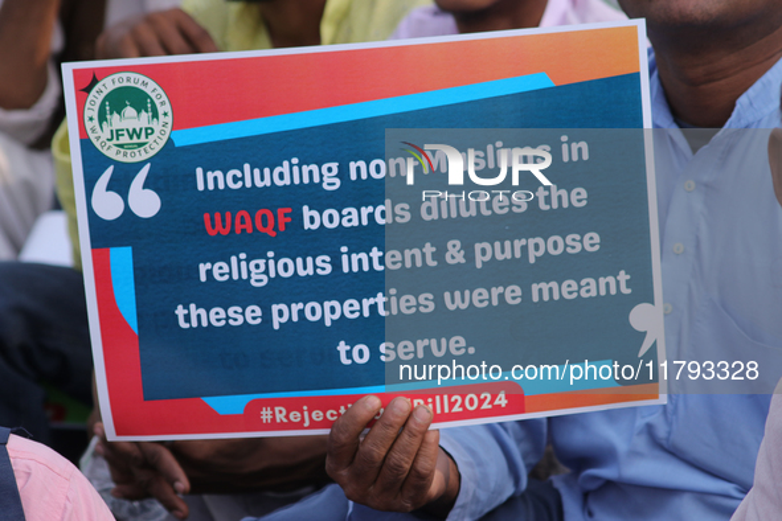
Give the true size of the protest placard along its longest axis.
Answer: 43.5 cm
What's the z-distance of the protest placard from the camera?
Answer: 81.6 cm
